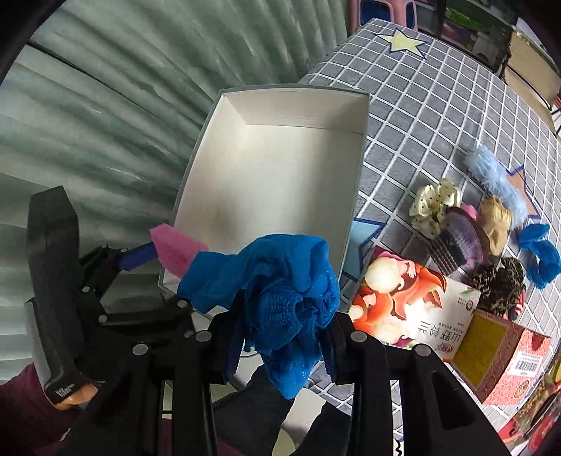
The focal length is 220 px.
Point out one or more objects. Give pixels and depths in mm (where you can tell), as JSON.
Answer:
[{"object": "pale blue fluffy band", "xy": [495, 178]}, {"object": "crumpled blue cloth", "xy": [280, 280], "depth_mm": 86}, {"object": "grey checked cloth", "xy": [438, 105], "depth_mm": 240}, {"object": "red carton", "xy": [502, 353]}, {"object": "picture packet", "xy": [410, 304], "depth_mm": 183}]

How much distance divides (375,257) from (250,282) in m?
0.15

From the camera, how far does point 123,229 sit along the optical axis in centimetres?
54.3

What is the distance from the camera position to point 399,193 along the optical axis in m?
0.26

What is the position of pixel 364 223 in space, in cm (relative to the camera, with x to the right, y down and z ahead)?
(10.6, -2.0, 26.7)

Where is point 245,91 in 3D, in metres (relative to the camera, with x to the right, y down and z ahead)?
(-0.049, -0.197, 0.236)

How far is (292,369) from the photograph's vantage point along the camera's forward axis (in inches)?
3.43

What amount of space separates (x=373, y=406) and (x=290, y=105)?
0.31m

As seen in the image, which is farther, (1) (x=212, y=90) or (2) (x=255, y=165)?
(1) (x=212, y=90)

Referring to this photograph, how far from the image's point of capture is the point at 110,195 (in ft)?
1.47

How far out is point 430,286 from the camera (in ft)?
0.59

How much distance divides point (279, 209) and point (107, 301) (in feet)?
2.45

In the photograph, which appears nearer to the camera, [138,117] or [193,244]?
[193,244]

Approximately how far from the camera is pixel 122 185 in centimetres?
47.9

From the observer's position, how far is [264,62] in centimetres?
61.7

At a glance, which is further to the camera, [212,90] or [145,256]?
[212,90]

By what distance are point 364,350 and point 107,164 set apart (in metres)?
0.64

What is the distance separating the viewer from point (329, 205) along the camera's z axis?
28.0 cm
